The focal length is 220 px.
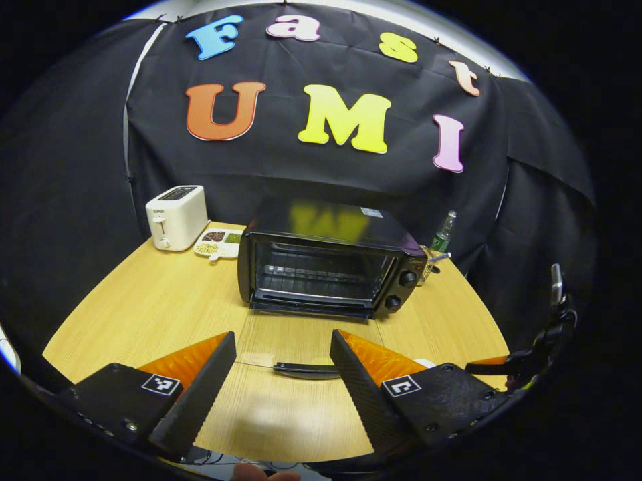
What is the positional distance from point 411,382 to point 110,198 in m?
0.922

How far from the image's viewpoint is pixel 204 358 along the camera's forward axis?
0.293ft

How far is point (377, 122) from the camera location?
66.6 cm

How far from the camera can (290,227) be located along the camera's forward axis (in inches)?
13.41

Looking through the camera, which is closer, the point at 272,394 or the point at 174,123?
the point at 272,394

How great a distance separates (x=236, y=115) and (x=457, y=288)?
972mm

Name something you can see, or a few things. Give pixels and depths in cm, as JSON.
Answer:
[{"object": "wooden table", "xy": [157, 307], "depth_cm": 31.4}, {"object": "white toaster", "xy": [175, 216], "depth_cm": 44.0}, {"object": "electric oven", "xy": [328, 268], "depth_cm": 46.9}]

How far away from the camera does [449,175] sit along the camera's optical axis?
0.759 metres

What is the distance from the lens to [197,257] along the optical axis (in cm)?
48.9

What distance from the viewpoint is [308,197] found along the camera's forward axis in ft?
2.536

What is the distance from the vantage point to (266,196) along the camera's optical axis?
75.2 cm

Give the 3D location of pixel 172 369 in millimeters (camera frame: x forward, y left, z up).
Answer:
(70, 73, -76)

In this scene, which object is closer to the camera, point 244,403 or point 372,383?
point 372,383

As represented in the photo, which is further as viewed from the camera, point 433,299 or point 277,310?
point 433,299

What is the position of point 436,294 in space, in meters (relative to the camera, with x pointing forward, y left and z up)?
(0.513, -0.325, -0.162)

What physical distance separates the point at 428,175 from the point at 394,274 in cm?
63.1

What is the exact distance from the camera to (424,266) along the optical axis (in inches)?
13.60

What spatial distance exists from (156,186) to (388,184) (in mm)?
915
